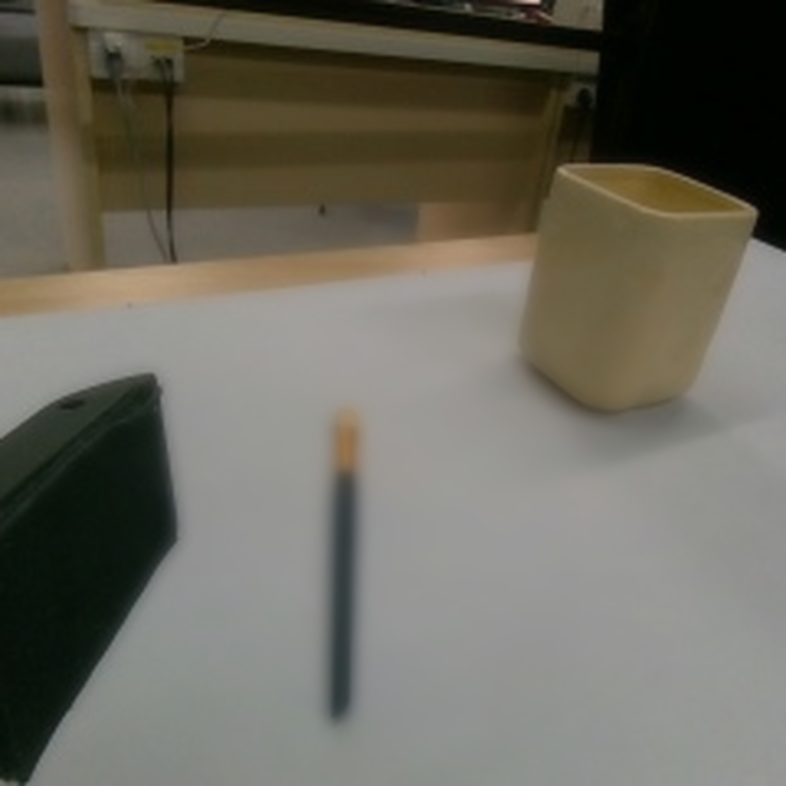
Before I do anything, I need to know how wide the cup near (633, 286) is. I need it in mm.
Maybe 102 millimetres.
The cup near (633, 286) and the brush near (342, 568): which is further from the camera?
The cup is the farther one.
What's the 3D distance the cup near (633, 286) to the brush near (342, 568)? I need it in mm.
186 millimetres or so.
